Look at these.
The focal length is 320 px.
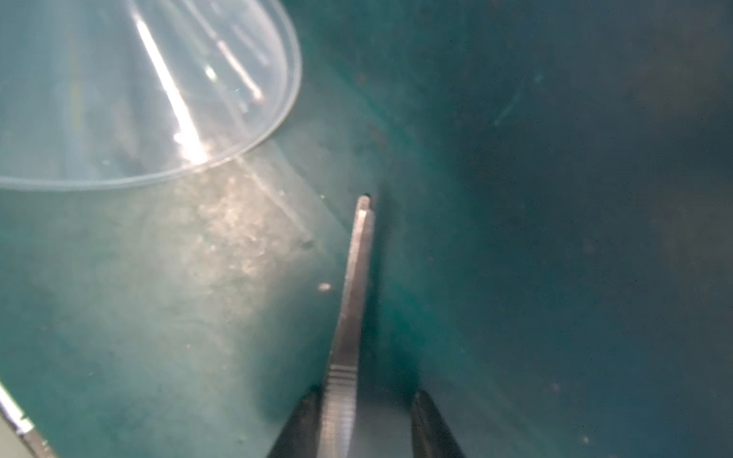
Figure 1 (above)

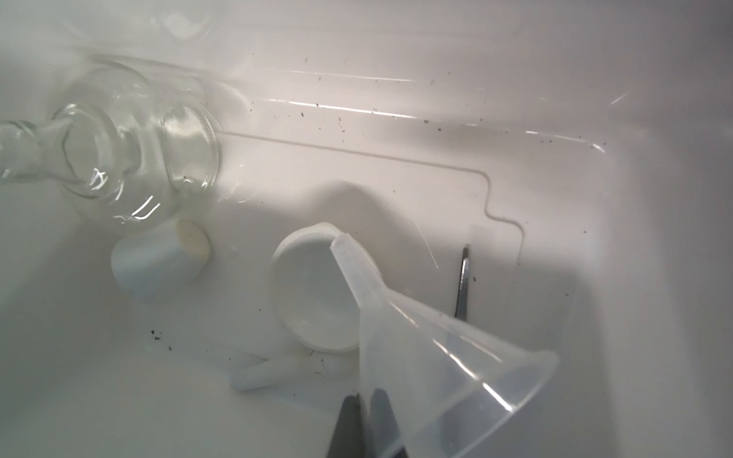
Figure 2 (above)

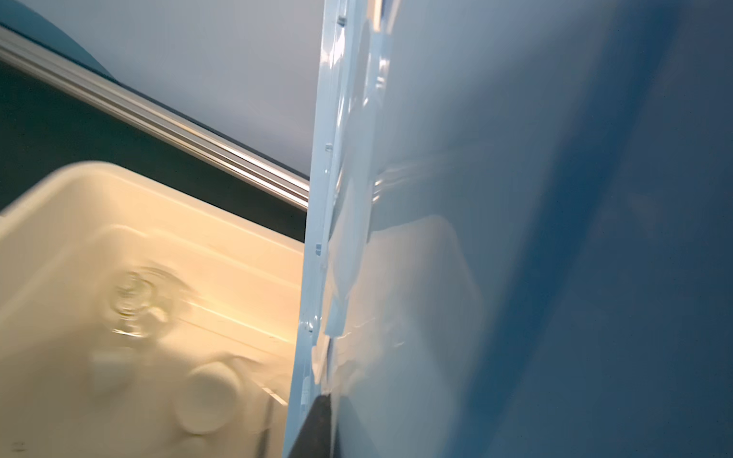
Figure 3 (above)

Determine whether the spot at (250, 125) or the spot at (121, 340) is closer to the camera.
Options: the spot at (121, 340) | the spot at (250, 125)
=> the spot at (121, 340)
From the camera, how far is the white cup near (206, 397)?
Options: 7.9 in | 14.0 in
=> 14.0 in
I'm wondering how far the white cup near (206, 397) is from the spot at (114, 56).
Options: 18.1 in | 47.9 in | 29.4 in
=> 18.1 in
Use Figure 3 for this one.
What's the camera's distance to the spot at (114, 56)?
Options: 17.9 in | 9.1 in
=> 17.9 in
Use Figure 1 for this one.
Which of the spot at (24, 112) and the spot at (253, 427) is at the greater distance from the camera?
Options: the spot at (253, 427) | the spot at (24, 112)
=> the spot at (253, 427)
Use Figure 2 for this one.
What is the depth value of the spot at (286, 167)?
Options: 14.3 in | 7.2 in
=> 7.2 in
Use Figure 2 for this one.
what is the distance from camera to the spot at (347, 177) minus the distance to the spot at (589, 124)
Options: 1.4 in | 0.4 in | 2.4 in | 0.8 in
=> 1.4 in
